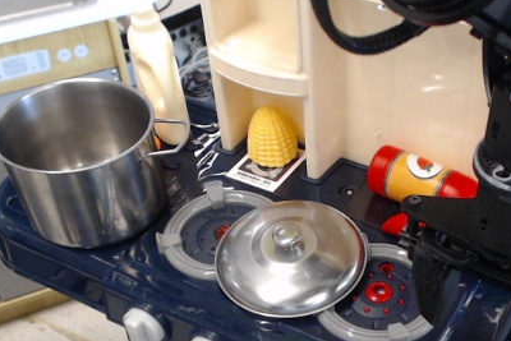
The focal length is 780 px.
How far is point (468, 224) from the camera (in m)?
0.353
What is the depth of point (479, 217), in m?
0.334
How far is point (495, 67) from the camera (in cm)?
29.5
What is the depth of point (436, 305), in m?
0.395
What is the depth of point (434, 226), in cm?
36.7
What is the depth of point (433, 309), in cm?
39.3
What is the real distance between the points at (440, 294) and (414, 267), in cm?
2.8
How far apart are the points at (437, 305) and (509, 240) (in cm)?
7.4
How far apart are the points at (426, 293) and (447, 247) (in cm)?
2.7
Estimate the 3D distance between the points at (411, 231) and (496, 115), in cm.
8.9
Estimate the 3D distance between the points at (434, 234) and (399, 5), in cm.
16.4
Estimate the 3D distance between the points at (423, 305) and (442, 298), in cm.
1.6
